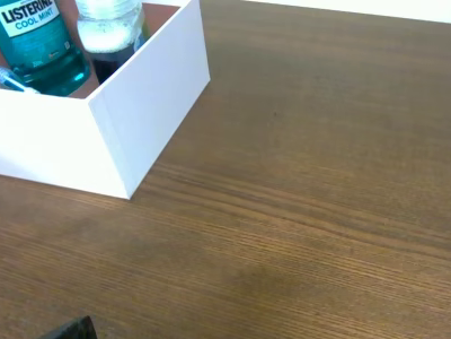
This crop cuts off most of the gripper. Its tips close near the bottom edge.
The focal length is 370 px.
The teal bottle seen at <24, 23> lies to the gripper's left.
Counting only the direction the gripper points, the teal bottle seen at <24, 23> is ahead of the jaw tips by 295 mm.
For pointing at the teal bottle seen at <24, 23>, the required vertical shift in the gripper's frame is up.
